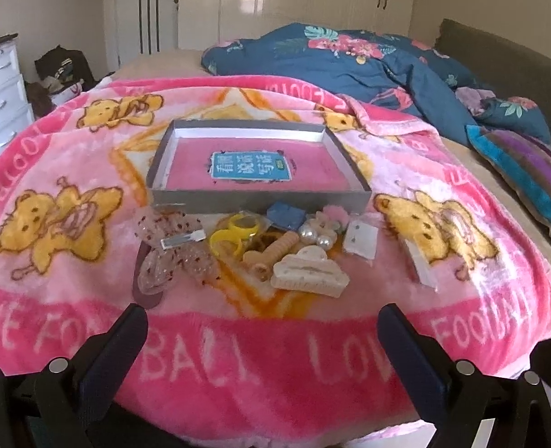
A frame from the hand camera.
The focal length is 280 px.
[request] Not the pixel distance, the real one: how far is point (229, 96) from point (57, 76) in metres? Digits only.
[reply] 1.756
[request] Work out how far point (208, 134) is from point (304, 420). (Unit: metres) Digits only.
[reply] 0.486
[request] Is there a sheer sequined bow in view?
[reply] yes
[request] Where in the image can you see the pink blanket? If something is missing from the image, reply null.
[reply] (34, 314)
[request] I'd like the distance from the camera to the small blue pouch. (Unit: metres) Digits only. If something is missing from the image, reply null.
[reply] 0.335
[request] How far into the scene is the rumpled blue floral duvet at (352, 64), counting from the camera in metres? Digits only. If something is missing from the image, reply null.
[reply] 0.672
